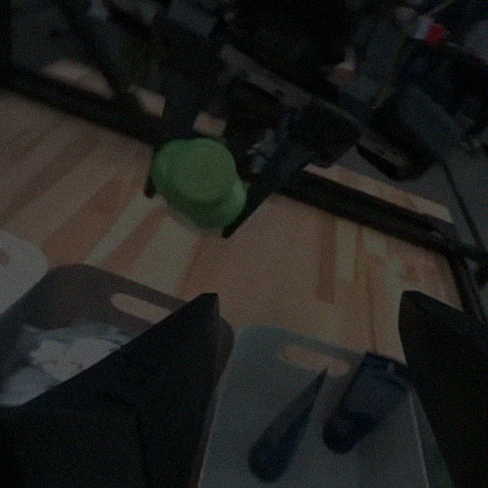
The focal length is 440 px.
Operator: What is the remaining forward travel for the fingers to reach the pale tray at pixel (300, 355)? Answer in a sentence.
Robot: Only counting the approach direction, the pale tray at pixel (300, 355) is forward of the fingertip plane by 19.8 cm.
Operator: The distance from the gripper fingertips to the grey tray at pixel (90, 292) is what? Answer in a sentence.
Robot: The grey tray at pixel (90, 292) lies roughly 25.8 cm from the fingertips.
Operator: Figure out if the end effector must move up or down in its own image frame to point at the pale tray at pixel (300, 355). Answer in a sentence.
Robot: For the jaws to point directly at the pale tray at pixel (300, 355), the camera frame direction is down.
